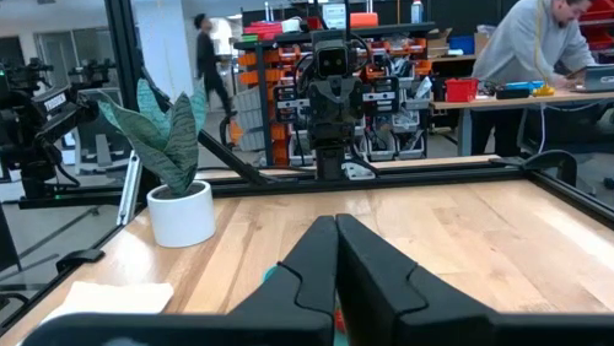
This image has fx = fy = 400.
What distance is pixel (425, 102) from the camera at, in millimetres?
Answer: 2203 millimetres
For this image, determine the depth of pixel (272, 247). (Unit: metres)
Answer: 0.554 metres
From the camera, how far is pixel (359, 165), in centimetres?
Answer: 79.3 centimetres
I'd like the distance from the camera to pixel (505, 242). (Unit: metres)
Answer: 0.525 metres
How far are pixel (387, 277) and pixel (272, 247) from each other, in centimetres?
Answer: 49.5 centimetres
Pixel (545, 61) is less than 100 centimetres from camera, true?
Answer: no
